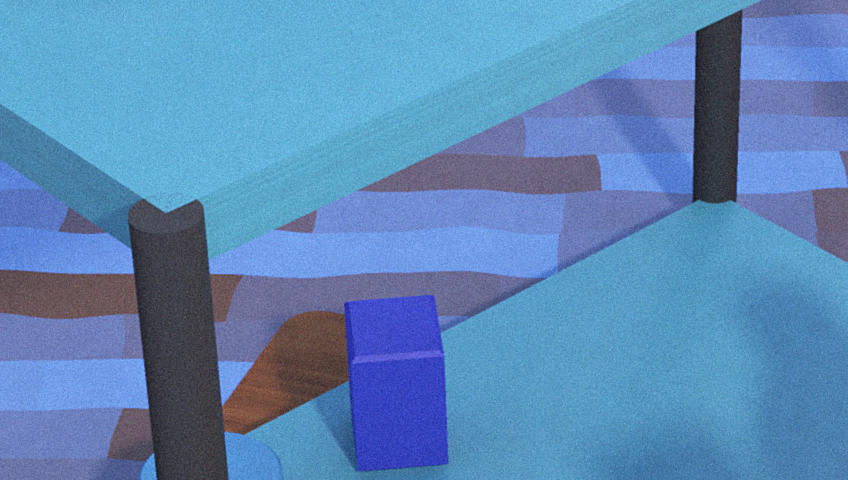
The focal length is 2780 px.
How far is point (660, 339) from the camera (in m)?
0.91
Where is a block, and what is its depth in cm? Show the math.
Position in the image: (396, 383)
Edge pixels: (392, 298), (402, 467)
Size in pixels = √((402 − 392)² + (467 − 298)²) = 169 px
True size ≈ 5.2 cm
Depth = focal length × true size ÷ size in pixels = 2780 × 5.2 ÷ 169 = 85.5 cm
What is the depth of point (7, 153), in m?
0.62
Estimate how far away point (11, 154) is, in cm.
61.9
